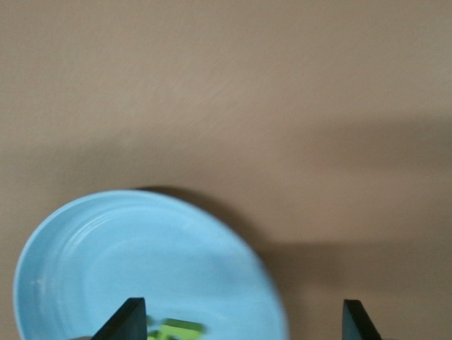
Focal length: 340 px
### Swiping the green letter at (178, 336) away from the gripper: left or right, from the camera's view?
left

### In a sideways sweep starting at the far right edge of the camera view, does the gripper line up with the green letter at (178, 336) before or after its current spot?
after

